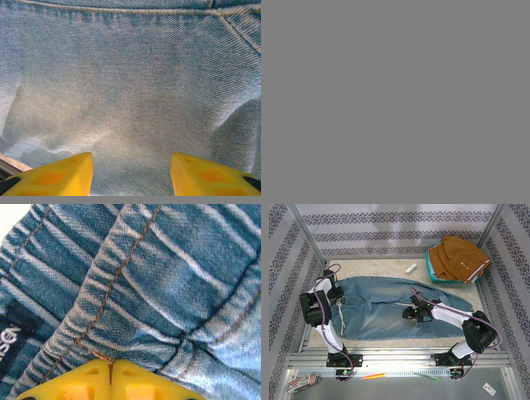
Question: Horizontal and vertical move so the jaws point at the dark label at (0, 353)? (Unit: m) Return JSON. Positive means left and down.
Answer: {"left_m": 0.048, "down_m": 0.000}

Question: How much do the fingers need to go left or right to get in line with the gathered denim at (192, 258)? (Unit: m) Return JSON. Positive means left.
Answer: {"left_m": -0.027}

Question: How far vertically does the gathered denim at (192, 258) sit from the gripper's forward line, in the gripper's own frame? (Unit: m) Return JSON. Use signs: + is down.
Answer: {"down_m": -0.045}

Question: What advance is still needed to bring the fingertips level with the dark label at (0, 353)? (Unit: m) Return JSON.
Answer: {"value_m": 0.010}

